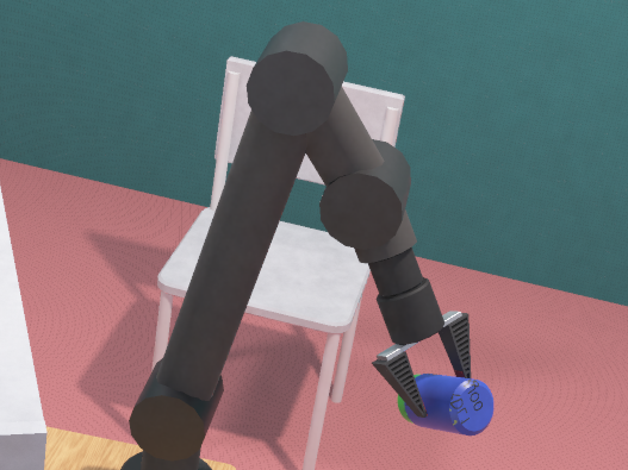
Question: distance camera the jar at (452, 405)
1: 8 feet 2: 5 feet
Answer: 2: 5 feet

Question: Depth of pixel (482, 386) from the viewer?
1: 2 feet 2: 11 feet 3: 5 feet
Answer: 3: 5 feet

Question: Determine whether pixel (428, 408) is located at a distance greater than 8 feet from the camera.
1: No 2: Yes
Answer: 1: No

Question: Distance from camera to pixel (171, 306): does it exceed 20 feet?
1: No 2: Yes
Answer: 1: No

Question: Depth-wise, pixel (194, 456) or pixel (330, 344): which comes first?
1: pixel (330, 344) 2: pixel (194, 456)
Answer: 2: pixel (194, 456)

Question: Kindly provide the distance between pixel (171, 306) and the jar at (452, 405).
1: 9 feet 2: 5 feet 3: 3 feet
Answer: 2: 5 feet

